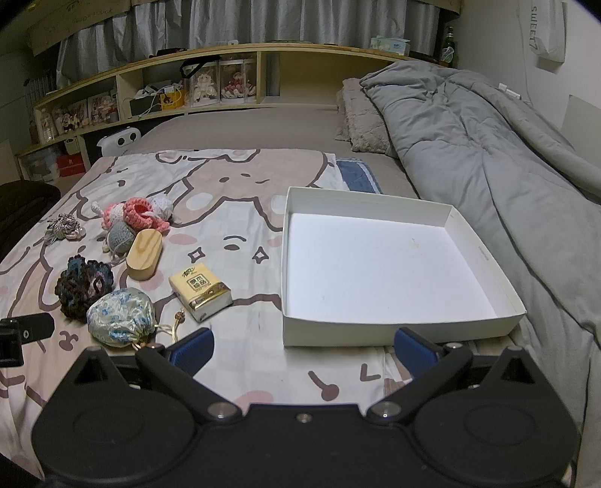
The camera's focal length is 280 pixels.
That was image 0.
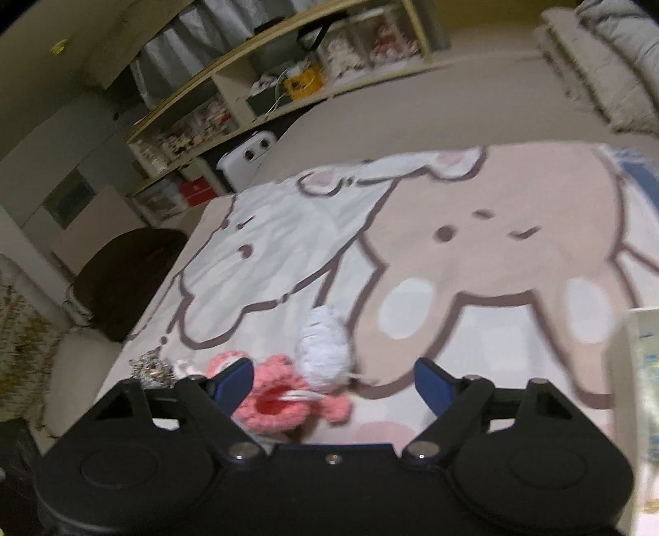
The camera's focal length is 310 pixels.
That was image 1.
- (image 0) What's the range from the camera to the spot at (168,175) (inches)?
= 23.7
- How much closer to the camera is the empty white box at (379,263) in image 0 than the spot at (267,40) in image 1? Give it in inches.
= 12.4
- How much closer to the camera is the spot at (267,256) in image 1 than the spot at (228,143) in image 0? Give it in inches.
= 14.9
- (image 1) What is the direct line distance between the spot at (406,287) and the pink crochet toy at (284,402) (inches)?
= 6.1
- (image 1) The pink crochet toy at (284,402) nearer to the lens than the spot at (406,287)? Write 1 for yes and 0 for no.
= 1
